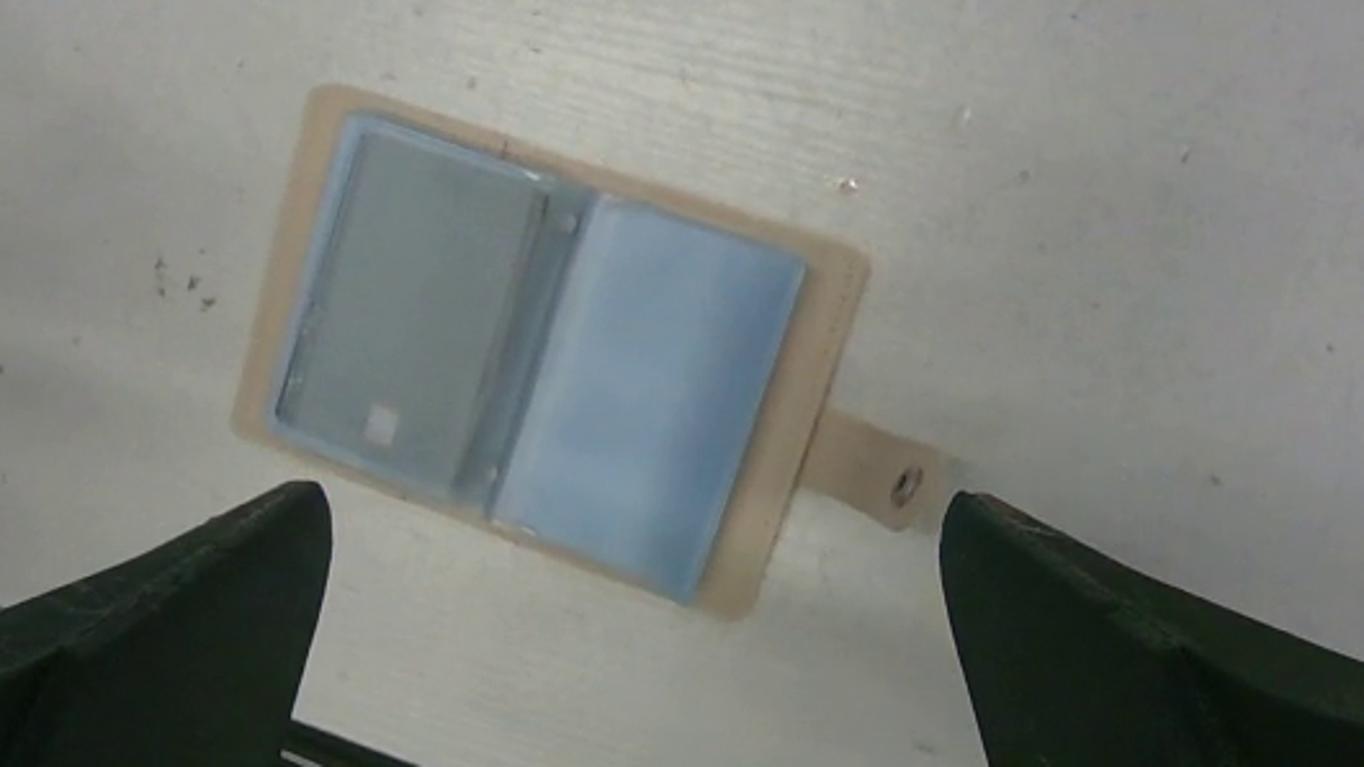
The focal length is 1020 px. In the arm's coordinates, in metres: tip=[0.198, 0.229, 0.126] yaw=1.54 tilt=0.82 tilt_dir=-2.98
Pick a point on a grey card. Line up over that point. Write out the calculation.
Grey card: at (407, 315)
Going straight down, the gripper lands at: (732, 417)
Offset right in the picture ≈ -0.090 m
Offset up in the picture ≈ 0.026 m
Picture right, in the arm's axes = (cos(yaw), sin(yaw)) = (cos(1.54), sin(1.54)) = (0.031, 1.000)
Picture up, in the arm's axes = (-sin(yaw), cos(yaw)) = (-1.000, 0.031)
Move = offset right × picture right + offset up × picture up = -0.090 × (0.031, 1.000) + 0.026 × (-1.000, 0.031) = (-0.029, -0.089) m
Target = tip + move = (0.198, 0.229) + (-0.029, -0.089) = (0.169, 0.140) m
Length of the move = √((-0.029)² + (-0.089)²) = 0.094 m
Already lined up (within 0.02 m)? 0.094 ≥ 0.02, so no
